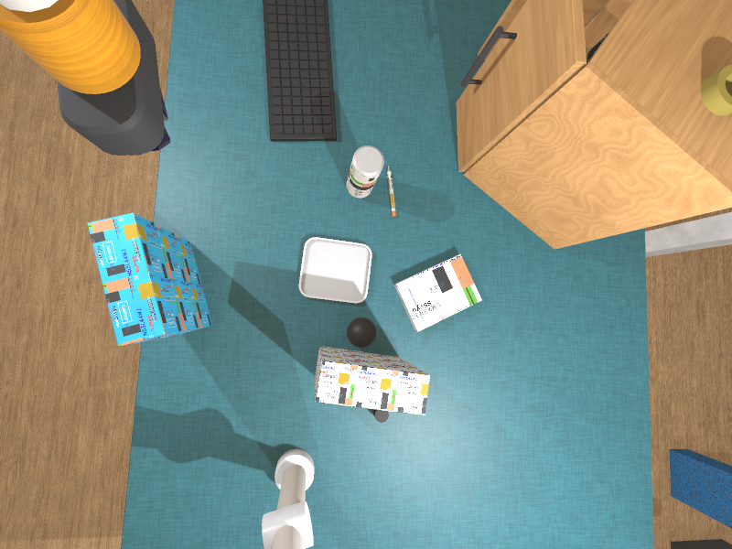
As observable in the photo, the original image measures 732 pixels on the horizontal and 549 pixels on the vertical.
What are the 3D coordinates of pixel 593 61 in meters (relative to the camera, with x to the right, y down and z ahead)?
(0.265, -0.248, 0.430)

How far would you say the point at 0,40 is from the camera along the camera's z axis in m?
1.40

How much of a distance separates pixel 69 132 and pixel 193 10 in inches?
40.64

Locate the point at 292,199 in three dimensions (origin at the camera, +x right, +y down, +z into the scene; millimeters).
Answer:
(-144, -146, 724)

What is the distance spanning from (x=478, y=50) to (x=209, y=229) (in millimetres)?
686

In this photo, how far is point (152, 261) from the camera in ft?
1.60

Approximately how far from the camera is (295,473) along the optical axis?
24.13 inches

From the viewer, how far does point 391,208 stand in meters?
0.75

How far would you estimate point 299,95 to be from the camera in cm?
72.7

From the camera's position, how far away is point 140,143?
0.26m

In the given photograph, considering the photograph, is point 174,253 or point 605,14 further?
point 605,14

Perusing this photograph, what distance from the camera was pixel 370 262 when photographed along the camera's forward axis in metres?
0.72

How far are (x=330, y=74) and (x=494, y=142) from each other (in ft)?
1.17

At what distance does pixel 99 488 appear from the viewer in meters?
1.31

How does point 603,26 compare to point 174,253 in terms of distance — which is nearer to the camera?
point 174,253

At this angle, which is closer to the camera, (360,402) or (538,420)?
(360,402)

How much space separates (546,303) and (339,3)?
2.513 feet
